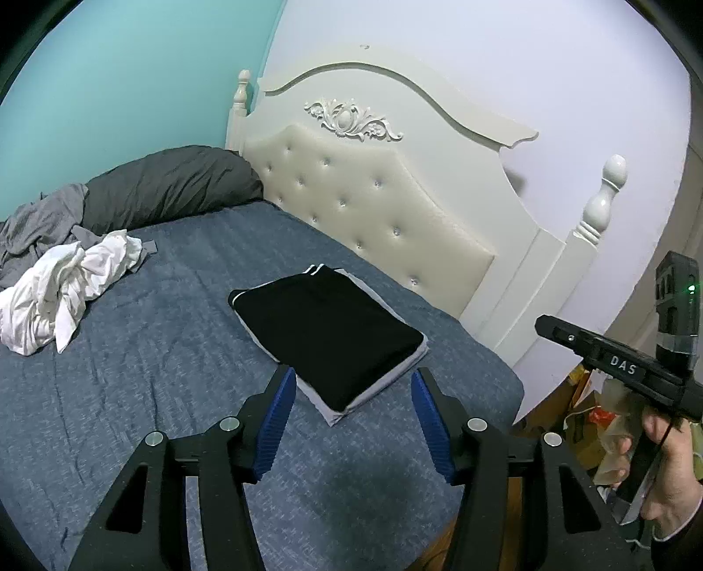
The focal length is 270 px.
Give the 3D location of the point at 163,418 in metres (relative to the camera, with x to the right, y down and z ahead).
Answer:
(-0.316, 0.199, 0.340)

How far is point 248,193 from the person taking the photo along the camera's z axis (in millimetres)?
906

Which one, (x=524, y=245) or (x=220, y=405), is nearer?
(x=220, y=405)

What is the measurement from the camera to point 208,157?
31.72 inches

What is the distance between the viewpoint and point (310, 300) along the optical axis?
1.754 ft

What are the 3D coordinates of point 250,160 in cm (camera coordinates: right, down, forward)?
(-42.5, -58.5, 96.8)

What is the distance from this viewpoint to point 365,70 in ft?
1.803

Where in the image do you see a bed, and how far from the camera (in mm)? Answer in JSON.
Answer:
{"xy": [132, 373], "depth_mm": 372}

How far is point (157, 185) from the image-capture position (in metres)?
0.669

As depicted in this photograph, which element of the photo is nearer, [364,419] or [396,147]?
[364,419]

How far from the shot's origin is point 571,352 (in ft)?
1.831

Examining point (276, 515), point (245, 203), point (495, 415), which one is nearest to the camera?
point (276, 515)

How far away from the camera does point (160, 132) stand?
2.573ft

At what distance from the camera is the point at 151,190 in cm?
65.7

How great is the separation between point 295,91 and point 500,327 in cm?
97.8

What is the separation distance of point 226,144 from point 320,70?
685mm

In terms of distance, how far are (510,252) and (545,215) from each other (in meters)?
0.150

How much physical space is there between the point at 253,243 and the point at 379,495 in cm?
73.4
